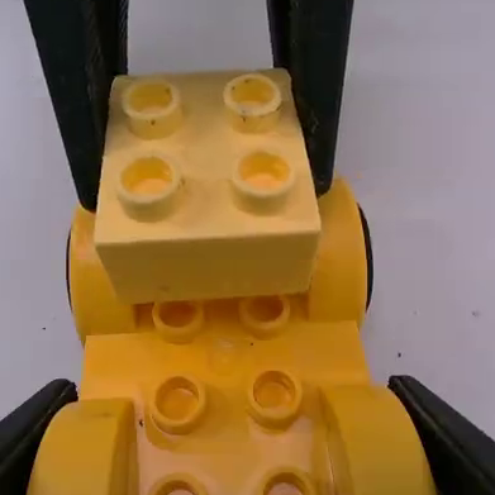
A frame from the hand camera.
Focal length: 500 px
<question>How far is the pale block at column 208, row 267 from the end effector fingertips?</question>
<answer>Roughly 35 mm.</answer>
